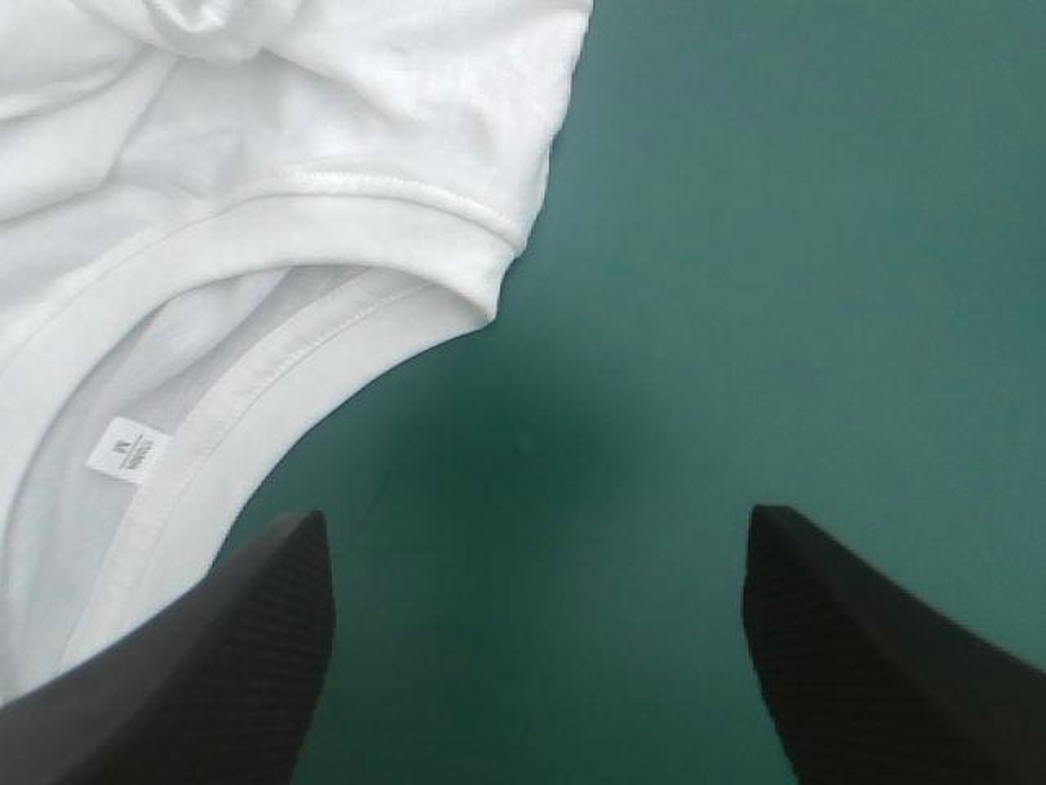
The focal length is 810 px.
the small label real width: 0.6 inches
the small label observed depth: 8.8 inches
